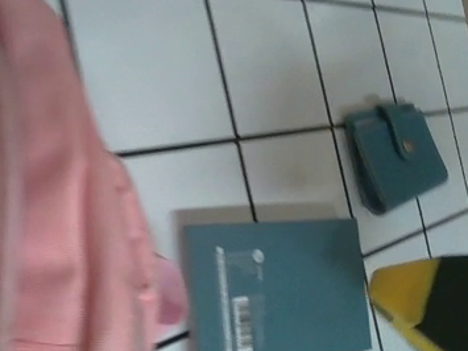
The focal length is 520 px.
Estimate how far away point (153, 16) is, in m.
0.299
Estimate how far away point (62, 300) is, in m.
0.163
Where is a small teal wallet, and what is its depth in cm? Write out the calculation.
Location: (396, 152)
Edge pixels: (372, 109), (410, 199)
Apparent size = sqrt((410 - 372)**2 + (199 - 109)**2) = 98 px
Real size ~ 7.8 cm
Depth = focal length * real size / apparent size = 520 * 7.8 / 98 = 41.4 cm
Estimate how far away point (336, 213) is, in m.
0.379
